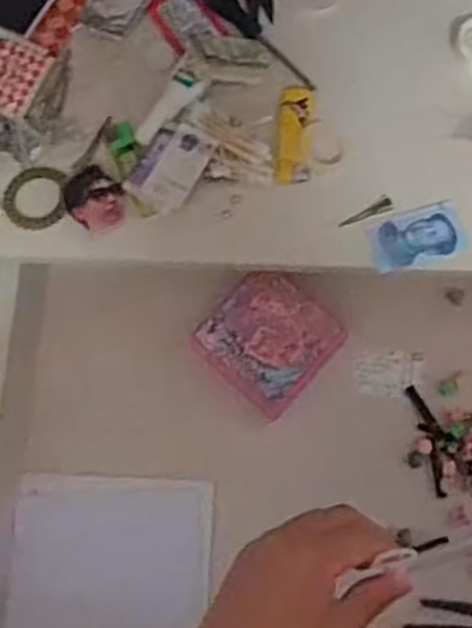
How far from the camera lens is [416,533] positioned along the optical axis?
2.073ft

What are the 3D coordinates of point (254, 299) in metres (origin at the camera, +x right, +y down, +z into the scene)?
(0.015, -0.012, 0.647)

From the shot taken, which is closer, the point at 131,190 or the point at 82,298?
the point at 131,190

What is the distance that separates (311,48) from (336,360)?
10.27 inches

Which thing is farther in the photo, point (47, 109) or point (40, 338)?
point (40, 338)

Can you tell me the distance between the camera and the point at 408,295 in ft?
2.361

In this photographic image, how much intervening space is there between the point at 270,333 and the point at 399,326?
13.9 centimetres

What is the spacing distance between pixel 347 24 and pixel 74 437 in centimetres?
41.6

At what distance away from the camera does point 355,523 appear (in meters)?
0.452

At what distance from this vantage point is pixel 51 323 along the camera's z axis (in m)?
0.699

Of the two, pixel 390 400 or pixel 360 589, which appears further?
pixel 390 400

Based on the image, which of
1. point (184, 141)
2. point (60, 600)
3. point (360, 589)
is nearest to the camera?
point (360, 589)

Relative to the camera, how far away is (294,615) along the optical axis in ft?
1.372

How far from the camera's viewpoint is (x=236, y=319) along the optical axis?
645 millimetres

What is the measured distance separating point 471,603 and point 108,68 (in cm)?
50.1

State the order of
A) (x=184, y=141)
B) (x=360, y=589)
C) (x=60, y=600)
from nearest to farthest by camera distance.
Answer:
(x=360, y=589) < (x=184, y=141) < (x=60, y=600)

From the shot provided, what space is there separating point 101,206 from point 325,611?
0.323 meters

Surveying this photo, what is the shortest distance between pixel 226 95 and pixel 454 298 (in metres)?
0.258

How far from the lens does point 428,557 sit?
24.67 inches

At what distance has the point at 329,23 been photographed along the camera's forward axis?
24.62 inches

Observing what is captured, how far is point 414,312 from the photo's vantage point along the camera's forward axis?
0.715 metres

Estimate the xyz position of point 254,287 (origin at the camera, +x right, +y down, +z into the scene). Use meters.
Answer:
(0.015, -0.023, 0.653)

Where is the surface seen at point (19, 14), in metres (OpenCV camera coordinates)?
(-0.177, -0.244, 0.629)
